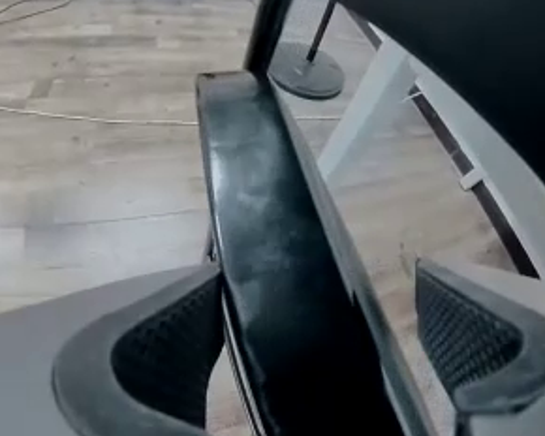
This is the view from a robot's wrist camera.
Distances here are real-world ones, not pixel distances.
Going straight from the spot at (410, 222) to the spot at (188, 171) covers 825 millimetres.
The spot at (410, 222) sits 1009 millimetres from the camera.
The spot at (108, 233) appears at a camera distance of 848 millimetres.
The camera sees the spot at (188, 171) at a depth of 972 millimetres.
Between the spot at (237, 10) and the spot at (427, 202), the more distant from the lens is the spot at (237, 10).
